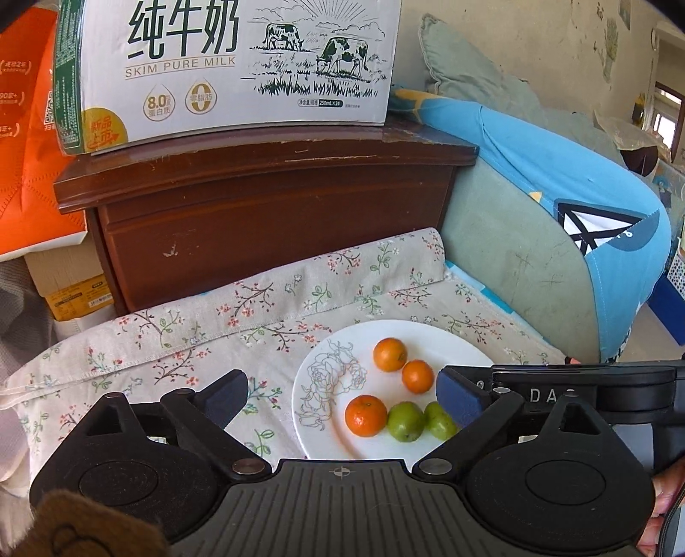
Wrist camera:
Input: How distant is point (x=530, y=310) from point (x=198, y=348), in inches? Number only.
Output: 16.1
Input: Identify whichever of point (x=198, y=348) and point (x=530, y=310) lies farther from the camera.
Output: point (x=530, y=310)
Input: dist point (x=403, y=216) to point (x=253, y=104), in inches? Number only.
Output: 9.3
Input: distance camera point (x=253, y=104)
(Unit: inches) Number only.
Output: 10.5
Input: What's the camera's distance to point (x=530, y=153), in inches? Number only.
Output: 12.7
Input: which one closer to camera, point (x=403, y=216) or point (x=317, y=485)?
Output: point (x=317, y=485)
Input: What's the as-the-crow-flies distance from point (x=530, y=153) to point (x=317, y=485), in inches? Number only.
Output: 16.5
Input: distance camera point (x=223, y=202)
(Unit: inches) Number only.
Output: 10.7
